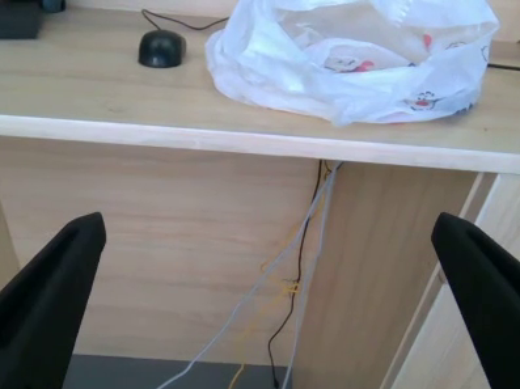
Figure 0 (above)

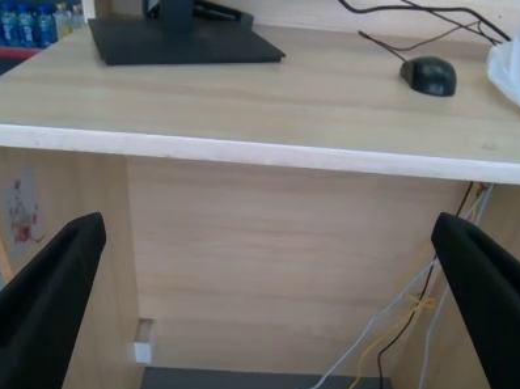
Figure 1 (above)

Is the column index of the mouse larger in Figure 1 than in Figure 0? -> yes
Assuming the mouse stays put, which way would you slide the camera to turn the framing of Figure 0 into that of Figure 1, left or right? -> left
